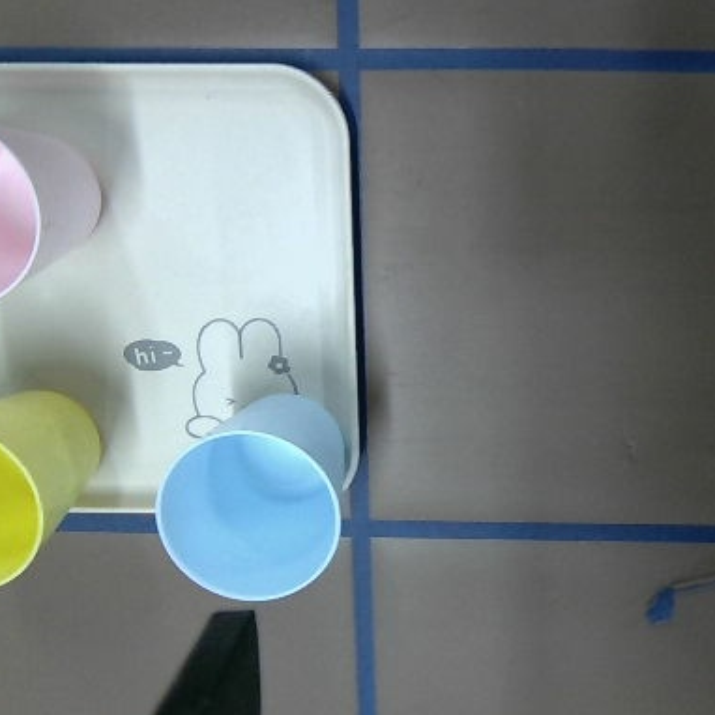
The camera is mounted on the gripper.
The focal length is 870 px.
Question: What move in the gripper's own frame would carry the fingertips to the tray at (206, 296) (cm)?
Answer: left by 14.0 centimetres, up by 3.6 centimetres, forward by 26.9 centimetres

